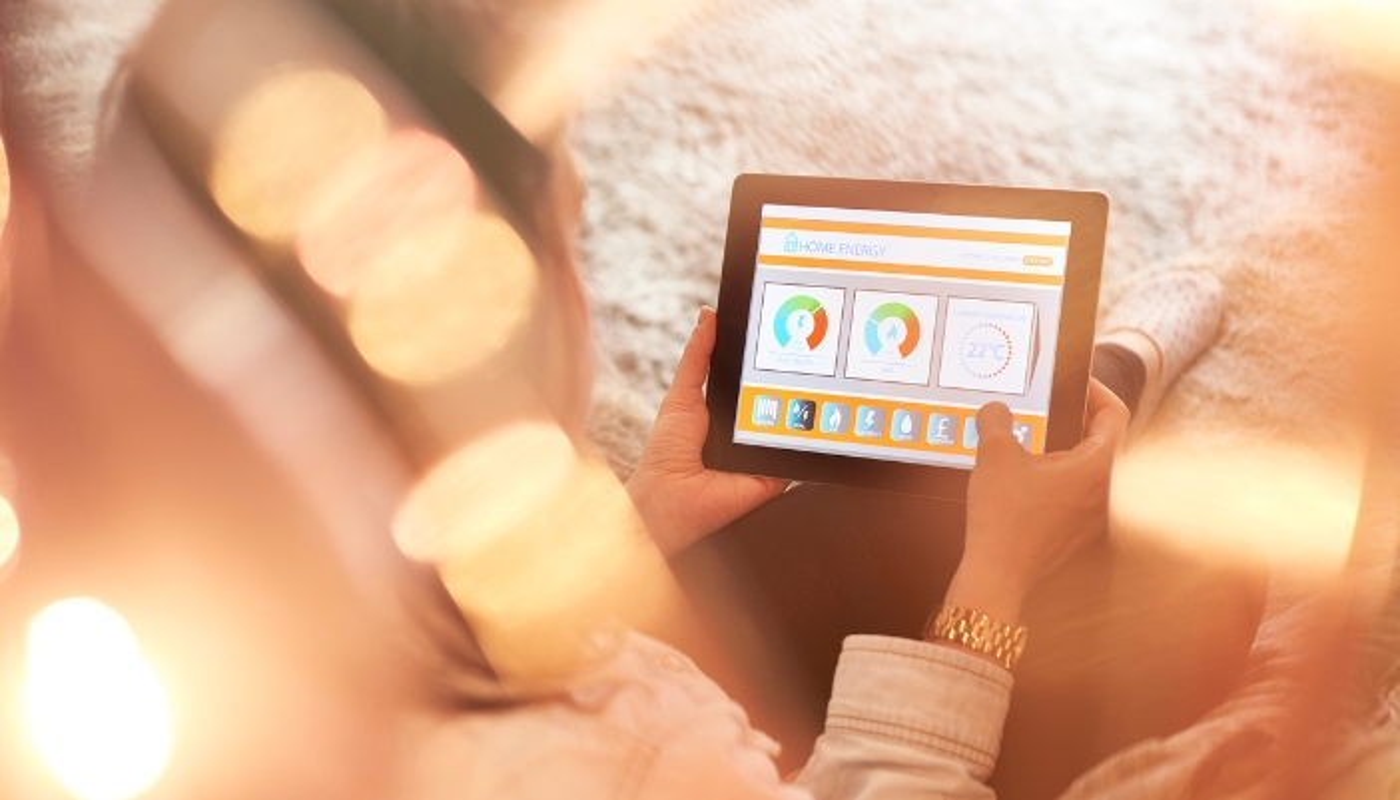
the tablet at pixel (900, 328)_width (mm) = 244
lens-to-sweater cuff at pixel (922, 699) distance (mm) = 745
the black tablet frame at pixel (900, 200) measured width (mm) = 249
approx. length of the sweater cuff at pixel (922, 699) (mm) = 97
